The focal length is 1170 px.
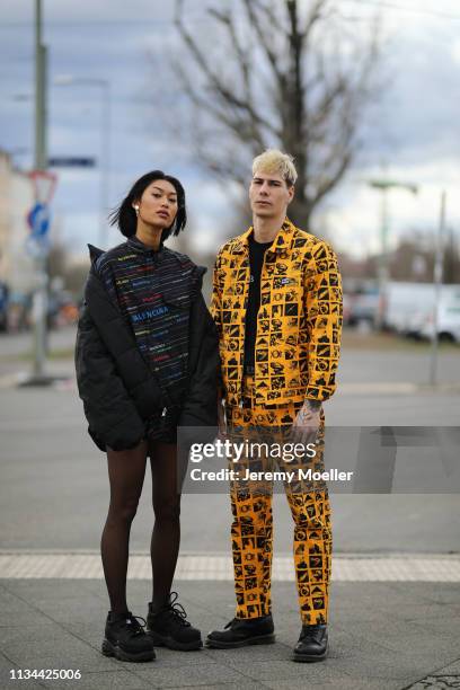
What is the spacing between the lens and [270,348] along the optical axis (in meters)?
4.52

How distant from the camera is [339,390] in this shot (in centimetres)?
2070

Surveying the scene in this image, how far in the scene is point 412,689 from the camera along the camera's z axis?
410cm

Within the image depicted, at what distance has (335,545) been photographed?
7098mm

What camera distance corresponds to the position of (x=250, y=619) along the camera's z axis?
4723 mm

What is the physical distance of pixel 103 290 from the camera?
4480 millimetres

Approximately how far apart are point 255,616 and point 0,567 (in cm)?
204

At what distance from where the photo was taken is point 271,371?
4516mm

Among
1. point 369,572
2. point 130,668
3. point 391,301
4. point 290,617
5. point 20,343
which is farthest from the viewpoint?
point 391,301

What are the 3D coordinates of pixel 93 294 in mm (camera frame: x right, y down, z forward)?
(-526, -193, 4488)

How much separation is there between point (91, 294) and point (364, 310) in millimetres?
64649

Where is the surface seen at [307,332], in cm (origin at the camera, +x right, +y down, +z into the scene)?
(30, -5, 459)

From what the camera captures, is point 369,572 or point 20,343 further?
point 20,343

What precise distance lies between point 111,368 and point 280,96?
1191 inches

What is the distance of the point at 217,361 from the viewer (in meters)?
4.56

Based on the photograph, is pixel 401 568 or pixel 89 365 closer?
pixel 89 365

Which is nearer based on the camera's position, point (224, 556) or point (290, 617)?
point (290, 617)

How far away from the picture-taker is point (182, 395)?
452 centimetres

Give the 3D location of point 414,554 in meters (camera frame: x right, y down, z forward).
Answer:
(1.07, 1.21, 6.79)

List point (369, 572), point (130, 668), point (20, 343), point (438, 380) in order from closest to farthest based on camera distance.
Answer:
point (130, 668)
point (369, 572)
point (438, 380)
point (20, 343)

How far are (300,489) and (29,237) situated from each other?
675 inches

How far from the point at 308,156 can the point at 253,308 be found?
30.6 m

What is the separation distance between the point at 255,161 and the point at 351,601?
220 centimetres
